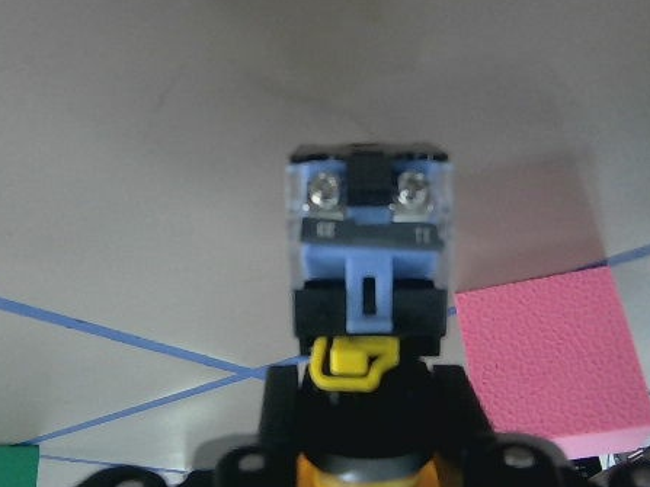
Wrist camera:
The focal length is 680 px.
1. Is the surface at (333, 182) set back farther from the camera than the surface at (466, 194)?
no
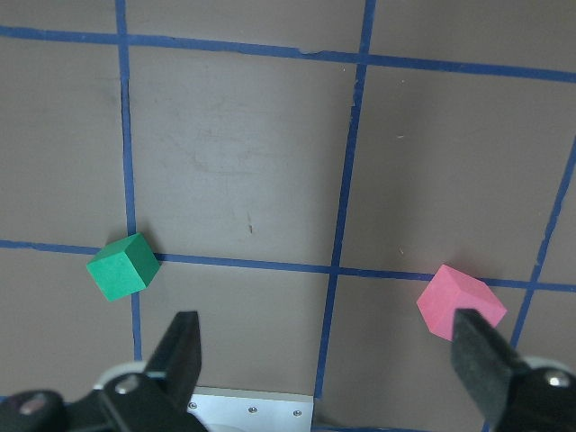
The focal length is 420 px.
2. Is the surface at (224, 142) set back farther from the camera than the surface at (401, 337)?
no
